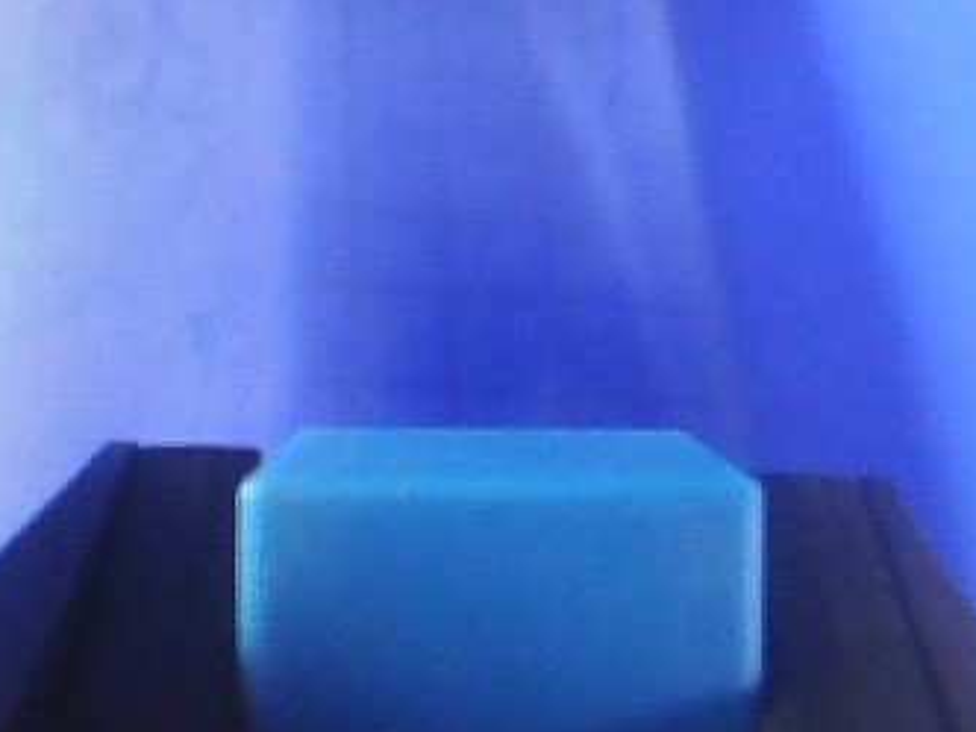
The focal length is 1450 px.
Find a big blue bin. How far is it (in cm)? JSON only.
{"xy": [833, 39], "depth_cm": 41.3}
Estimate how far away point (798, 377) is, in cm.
41.3
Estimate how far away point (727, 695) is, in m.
0.093
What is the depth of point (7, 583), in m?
0.093
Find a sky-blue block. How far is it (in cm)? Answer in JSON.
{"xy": [501, 624], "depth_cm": 9.1}
